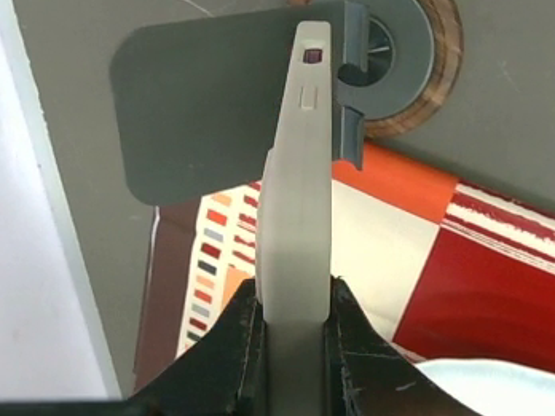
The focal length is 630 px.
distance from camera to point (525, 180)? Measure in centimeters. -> 31
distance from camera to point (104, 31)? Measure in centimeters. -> 38
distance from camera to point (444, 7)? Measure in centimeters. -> 28
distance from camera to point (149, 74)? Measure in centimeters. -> 21
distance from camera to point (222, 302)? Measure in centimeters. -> 43
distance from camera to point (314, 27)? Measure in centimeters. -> 21
